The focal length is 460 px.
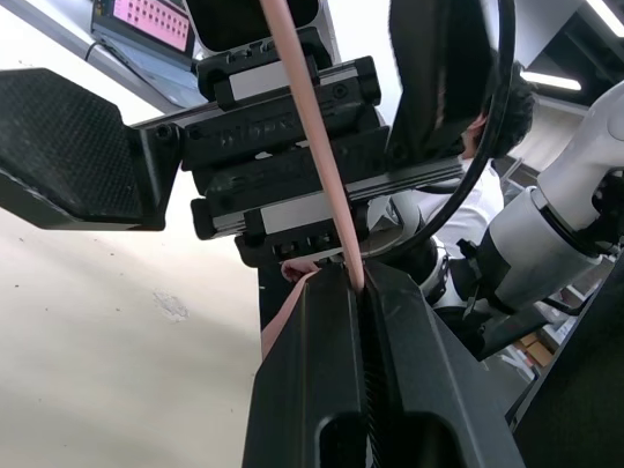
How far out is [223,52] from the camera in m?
0.14

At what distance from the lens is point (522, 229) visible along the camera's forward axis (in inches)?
11.63

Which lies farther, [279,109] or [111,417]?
[111,417]

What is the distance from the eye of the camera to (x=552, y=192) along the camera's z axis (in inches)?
11.05

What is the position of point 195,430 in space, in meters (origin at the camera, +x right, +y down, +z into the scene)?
(-0.056, 0.094, 0.218)

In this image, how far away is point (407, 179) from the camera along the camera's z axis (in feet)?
0.41

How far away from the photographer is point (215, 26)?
0.14 metres

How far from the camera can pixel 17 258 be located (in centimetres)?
23.9

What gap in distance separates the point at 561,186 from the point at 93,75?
21.15 inches

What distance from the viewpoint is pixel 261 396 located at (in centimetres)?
6.4

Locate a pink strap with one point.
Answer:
[309, 128]

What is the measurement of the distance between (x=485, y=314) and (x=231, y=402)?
0.19 m

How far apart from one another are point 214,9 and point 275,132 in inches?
1.86

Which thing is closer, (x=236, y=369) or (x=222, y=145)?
(x=222, y=145)

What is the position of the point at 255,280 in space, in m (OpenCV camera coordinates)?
(-0.047, 0.039, 0.382)

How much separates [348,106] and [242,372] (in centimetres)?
19.8

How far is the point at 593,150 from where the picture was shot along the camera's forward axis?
25.7cm

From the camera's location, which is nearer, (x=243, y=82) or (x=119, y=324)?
(x=243, y=82)
